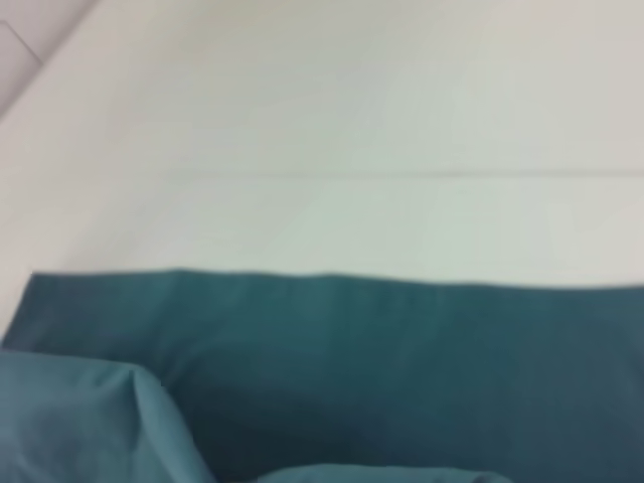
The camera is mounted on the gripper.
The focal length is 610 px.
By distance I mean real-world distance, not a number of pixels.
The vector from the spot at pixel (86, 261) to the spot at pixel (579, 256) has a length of 0.435 meters.
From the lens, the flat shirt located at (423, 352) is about 0.367 meters away.
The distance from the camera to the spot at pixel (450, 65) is 0.529 meters.
